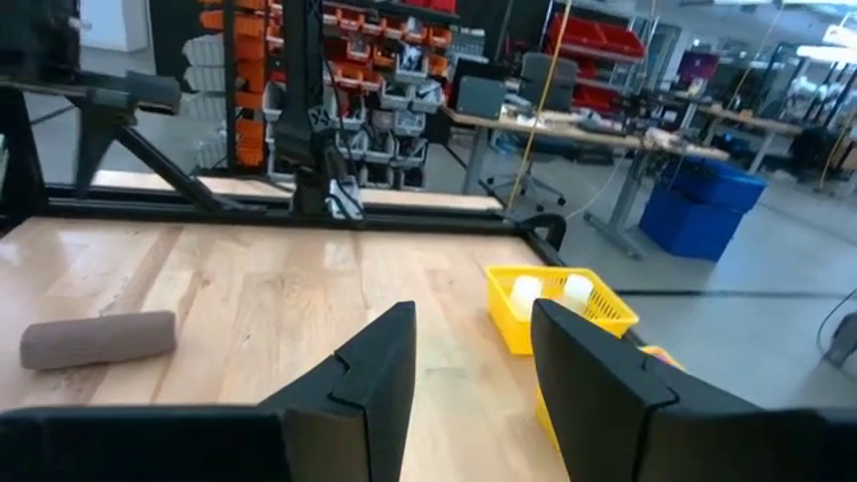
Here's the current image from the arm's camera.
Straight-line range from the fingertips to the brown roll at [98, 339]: 16 inches.
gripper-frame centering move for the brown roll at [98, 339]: 12 inches left, then 6 inches down.
